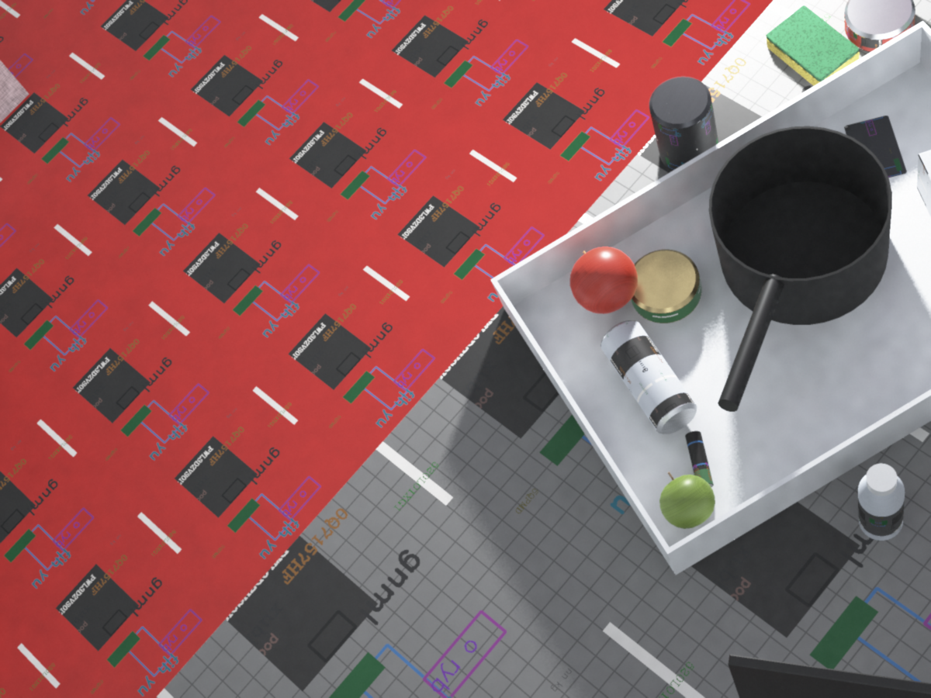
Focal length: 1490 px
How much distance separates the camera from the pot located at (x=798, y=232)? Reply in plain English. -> From the viewpoint of this photo, the pot located at (x=798, y=232) is 1.8 m away.
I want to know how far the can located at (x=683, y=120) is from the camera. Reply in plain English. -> The can located at (x=683, y=120) is at a depth of 1.8 m.
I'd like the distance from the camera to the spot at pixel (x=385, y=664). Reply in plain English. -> The distance between the lens and the spot at pixel (x=385, y=664) is 1.7 m.
